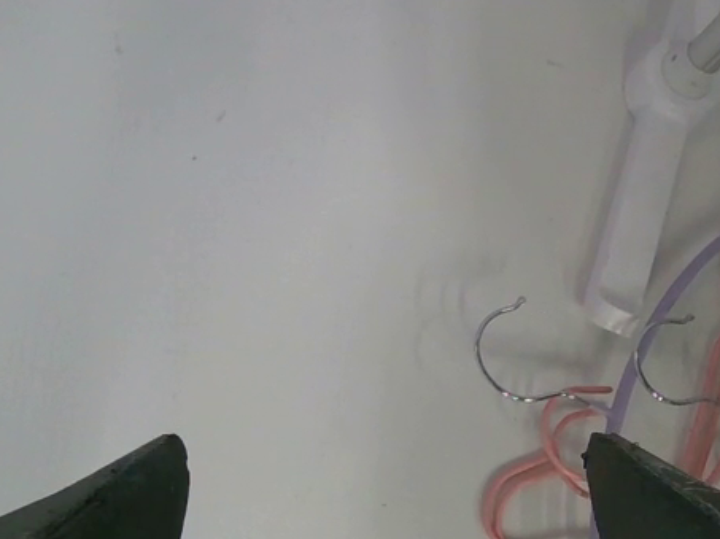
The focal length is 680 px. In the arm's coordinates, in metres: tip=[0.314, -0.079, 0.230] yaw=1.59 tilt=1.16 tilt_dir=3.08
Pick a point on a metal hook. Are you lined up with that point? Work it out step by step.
Metal hook: pixel (561, 395)
Where the gripper would land if lowered vertically: (314, 512)
Gap right in the image ≈ 0.141 m
Gap up in the image ≈ 0.067 m
Image right, in the arm's axes = (cos(yaw), sin(yaw)) = (cos(1.59), sin(1.59)) = (-0.019, 1.000)
Image up, in the arm's axes = (-sin(yaw), cos(yaw)) = (-1.000, -0.019)
Move = gap right * image right + gap up * image up = 0.141 * (-0.019, 1.000) + 0.067 * (-1.000, -0.019) = (-0.070, 0.140) m
Target = tip + move = (0.314, -0.079) + (-0.070, 0.140) = (0.244, 0.061) m
Length of the move = sqrt((-0.070)^2 + 0.140^2) = 0.157 m
Lined up (within 0.02 m)? 0.157 >= 0.02, so no
